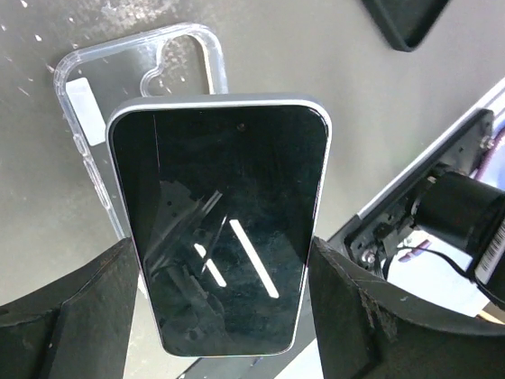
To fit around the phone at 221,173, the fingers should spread 0.069 m.
